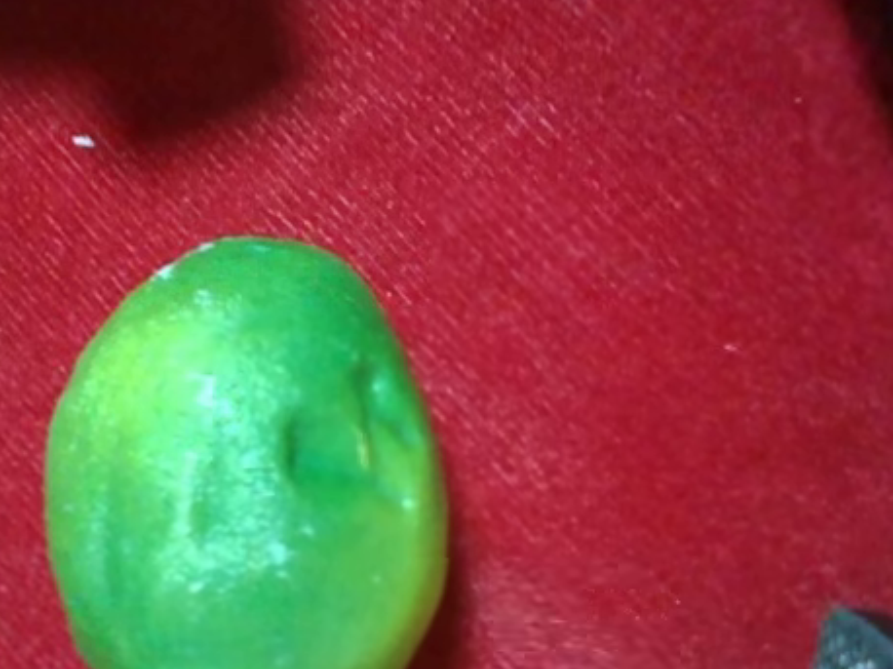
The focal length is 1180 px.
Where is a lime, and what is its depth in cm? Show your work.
Pixel: (248, 490)
Edge pixels: (50, 563), (437, 452)
Size in pixels = sqrt((437 - 50)**2 + (563 - 452)**2) = 403 px
Actual size ~ 6.0 cm
Distance = focal length * actual size / size in pixels = 1180 * 6.0 / 403 = 17.6 cm
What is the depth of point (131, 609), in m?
0.17
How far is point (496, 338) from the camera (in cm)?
22.3
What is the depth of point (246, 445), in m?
0.16
